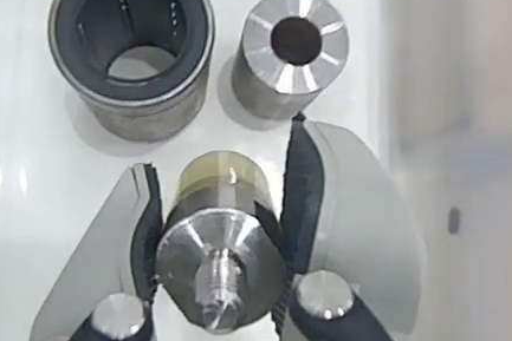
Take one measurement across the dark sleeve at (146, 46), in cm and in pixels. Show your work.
Physical size: about 4.9 cm
Edge pixels: (50, 46), (212, 46)
Apparent size = 212 - 50 = 162 px
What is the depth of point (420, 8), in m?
0.232
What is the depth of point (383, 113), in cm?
25.0
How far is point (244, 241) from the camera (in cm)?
10.8
